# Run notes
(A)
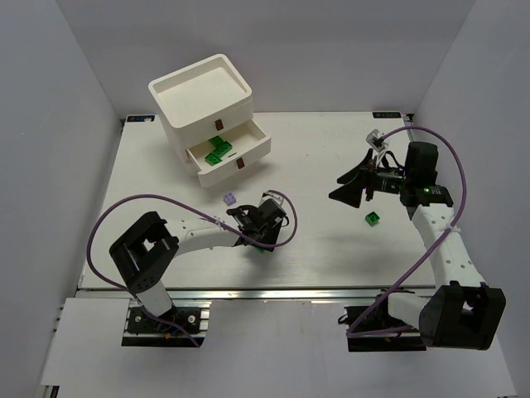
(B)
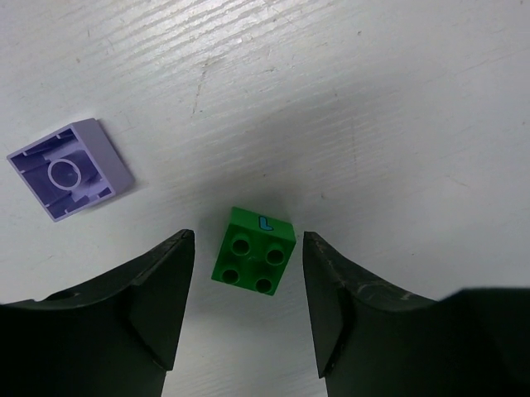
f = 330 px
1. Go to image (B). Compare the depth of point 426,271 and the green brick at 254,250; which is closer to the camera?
the green brick at 254,250
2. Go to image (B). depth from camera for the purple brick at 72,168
~5.4 inches
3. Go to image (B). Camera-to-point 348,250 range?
~6.6 inches
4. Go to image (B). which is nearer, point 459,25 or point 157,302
point 157,302
